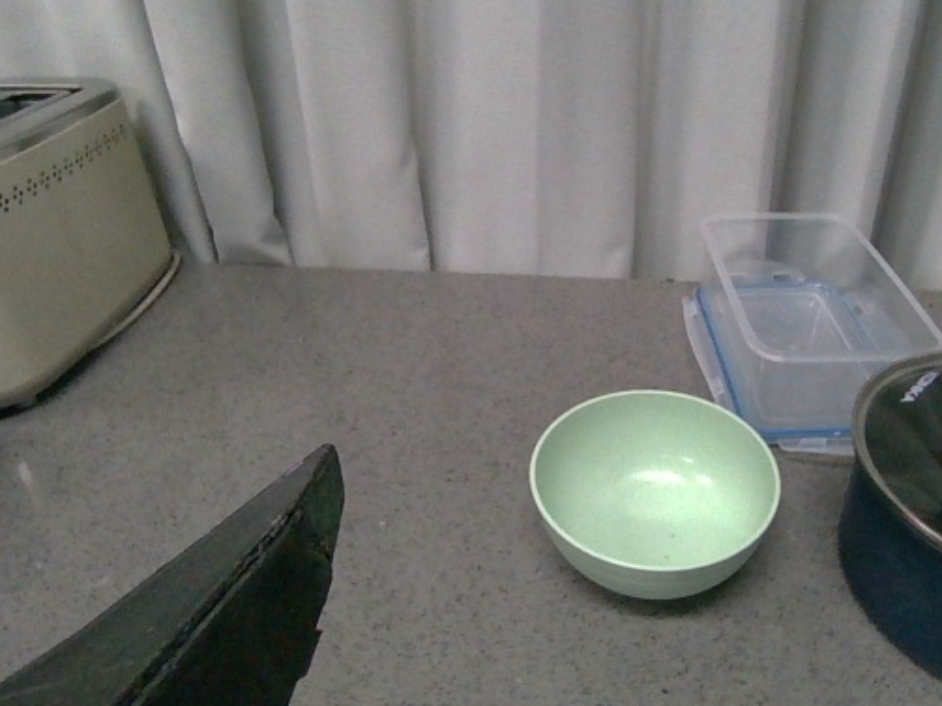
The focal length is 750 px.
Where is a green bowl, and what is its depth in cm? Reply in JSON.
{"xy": [654, 484], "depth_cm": 45.9}
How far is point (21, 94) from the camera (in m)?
0.606
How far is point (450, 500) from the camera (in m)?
0.462
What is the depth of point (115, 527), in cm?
44.9
